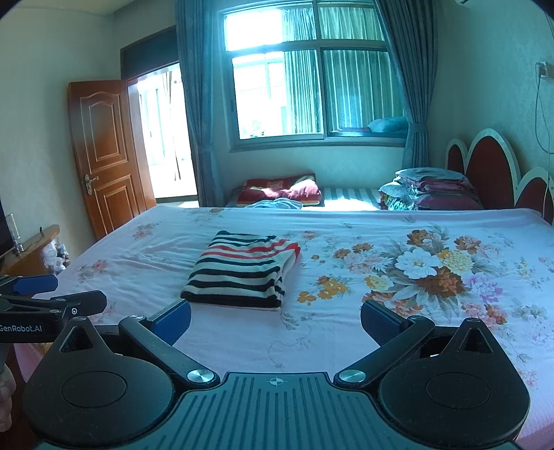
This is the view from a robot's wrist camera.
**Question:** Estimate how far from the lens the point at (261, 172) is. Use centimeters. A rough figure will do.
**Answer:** 240

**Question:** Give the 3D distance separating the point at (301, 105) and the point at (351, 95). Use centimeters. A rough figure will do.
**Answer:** 48

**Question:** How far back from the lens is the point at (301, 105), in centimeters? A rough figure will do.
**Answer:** 222

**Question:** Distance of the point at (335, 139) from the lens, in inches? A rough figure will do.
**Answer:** 86

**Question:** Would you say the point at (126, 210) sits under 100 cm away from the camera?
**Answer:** no

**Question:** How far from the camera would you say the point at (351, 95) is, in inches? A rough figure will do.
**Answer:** 82

